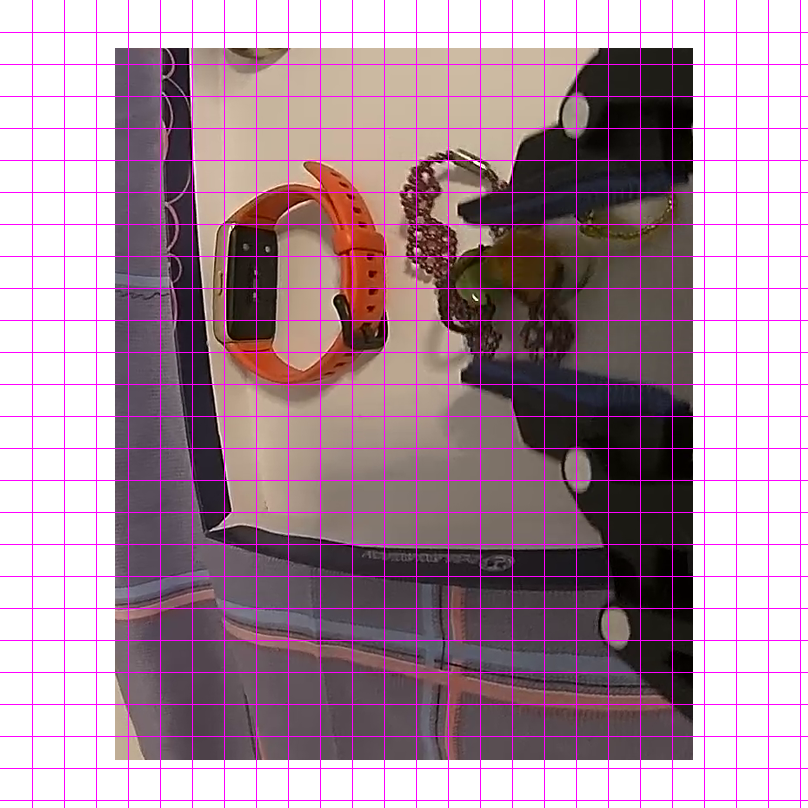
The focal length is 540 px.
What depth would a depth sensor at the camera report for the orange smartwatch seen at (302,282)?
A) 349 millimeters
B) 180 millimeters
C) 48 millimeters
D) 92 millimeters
B
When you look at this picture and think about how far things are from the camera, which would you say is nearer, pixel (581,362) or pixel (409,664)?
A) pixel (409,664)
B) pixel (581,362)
B
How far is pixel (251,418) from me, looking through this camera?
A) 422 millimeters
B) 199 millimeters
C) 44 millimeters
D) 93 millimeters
B
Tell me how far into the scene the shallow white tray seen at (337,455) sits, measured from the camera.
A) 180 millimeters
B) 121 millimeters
A
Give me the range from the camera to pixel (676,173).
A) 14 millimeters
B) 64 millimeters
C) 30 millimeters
B
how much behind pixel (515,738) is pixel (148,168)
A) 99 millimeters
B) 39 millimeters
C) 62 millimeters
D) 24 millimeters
A
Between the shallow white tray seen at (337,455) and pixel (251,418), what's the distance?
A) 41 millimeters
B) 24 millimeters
A
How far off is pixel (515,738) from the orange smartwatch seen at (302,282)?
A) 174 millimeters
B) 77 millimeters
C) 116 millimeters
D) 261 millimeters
A
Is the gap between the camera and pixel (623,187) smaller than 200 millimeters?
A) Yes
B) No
A
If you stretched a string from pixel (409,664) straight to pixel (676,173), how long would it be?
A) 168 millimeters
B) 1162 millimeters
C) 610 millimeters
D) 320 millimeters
A
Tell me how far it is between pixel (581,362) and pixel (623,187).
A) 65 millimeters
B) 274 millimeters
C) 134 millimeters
A
